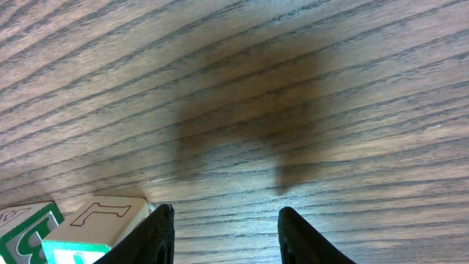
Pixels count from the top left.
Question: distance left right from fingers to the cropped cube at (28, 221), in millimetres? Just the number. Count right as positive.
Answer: -96

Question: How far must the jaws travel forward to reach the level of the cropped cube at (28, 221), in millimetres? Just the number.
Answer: 10

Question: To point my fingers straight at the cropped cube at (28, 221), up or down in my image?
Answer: down

